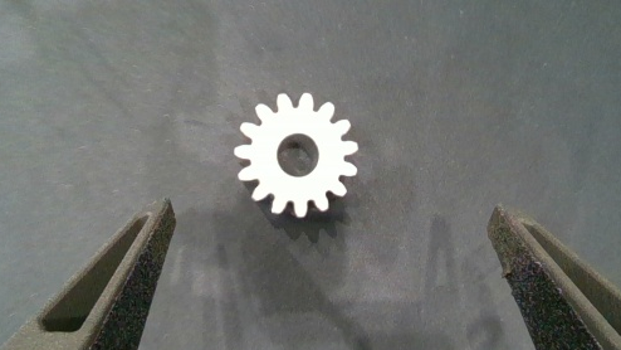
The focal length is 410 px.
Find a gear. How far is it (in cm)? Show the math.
Position in the image: (296, 121)
Edges: (257, 113), (330, 192)
Apparent size = √((330 − 257)² + (192 − 113)²) = 108 px
True size ≈ 3.7 cm
Distance = focal length × true size ÷ apparent size = 410 × 3.7 ÷ 108 = 14.0 cm
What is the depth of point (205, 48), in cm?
15.9
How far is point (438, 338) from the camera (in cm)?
17.6
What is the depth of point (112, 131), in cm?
15.6
